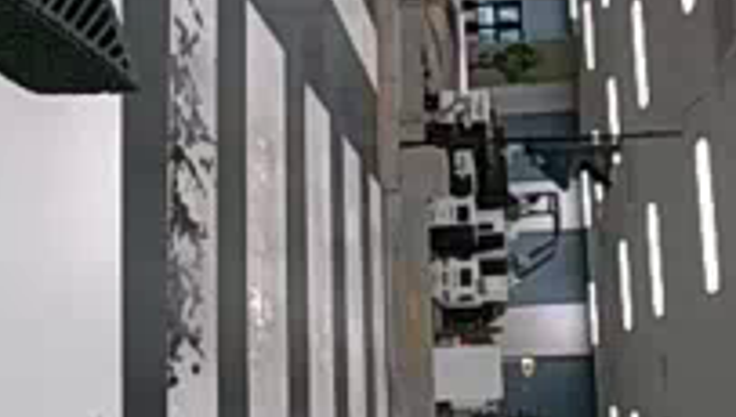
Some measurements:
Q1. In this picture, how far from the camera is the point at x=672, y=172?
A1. The depth is 7.57 meters.

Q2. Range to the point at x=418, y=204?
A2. It's 8.05 meters away.

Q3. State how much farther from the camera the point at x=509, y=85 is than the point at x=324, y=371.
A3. 9.19 meters.

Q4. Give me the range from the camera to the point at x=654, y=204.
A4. Looks like 8.45 meters.

